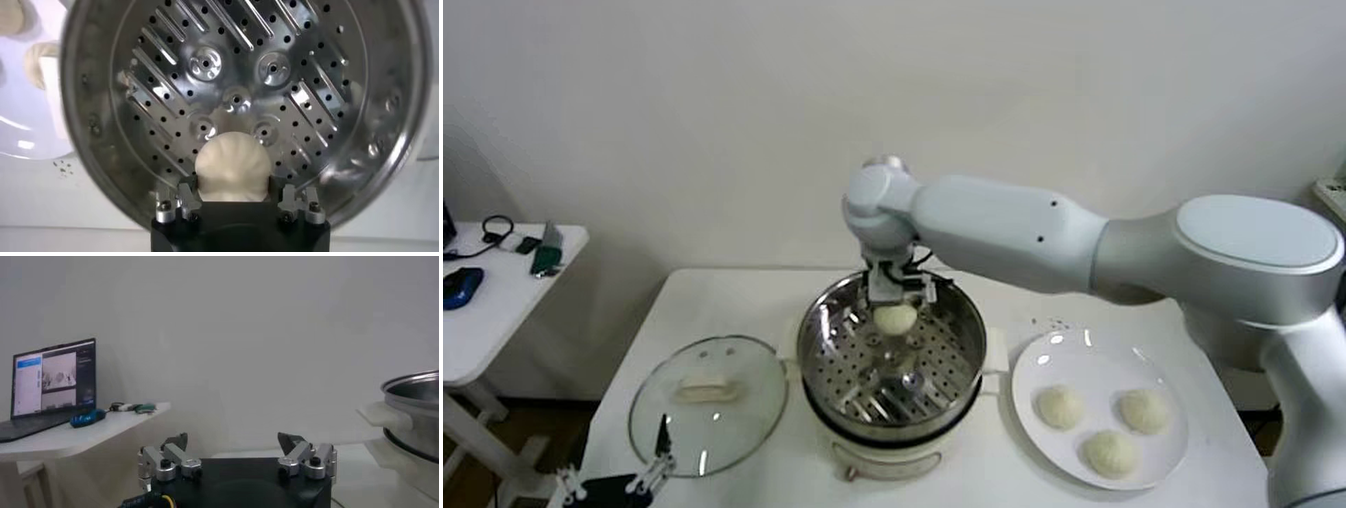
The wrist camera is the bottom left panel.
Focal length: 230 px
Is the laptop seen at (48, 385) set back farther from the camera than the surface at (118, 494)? No
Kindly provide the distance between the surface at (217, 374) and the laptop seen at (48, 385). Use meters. The distance is about 0.577 m.
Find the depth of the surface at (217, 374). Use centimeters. I'd estimate 75.1 cm.
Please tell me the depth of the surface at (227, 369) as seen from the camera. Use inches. The depth is 29.2 in.
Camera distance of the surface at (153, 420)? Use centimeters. Around 83.8 cm.
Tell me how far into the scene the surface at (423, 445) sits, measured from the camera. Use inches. Maybe 10.8 in.
